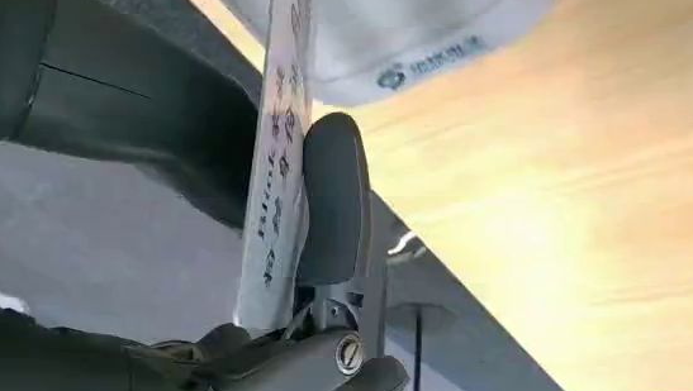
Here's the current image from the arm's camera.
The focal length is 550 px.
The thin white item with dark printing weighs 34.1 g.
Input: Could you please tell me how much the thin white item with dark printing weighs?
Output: The thin white item with dark printing weighs 34.1 g.
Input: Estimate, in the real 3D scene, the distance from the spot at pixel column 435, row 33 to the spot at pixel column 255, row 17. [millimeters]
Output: Approx. 54 mm.
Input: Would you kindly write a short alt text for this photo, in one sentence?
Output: A dark robotic gripper holds a thin white item with printed writing beside a light wooden table.
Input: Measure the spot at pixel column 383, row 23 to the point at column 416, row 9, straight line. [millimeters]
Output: Approx. 10 mm.
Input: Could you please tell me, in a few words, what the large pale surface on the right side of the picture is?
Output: A light wood-grain tabletop
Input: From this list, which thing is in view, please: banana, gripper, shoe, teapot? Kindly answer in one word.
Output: Gripper
